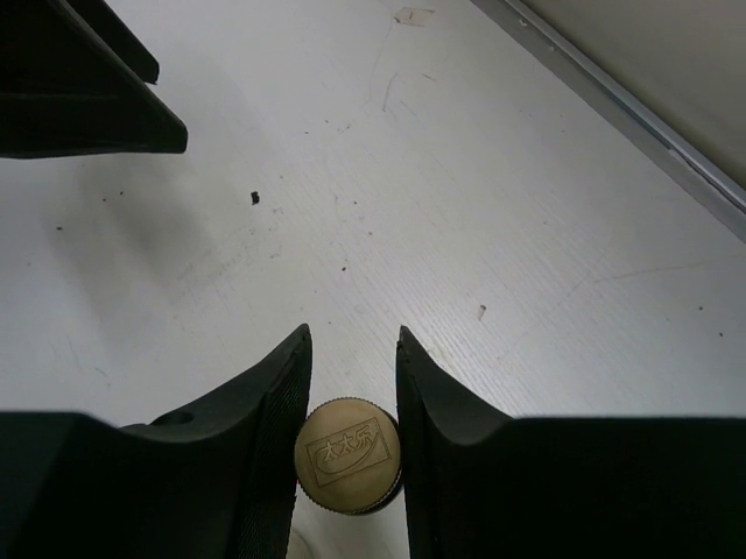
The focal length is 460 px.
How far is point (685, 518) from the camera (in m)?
0.03
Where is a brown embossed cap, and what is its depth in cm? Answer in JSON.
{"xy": [347, 453], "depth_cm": 11.2}
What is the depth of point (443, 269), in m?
0.30
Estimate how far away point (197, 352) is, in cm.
28.4
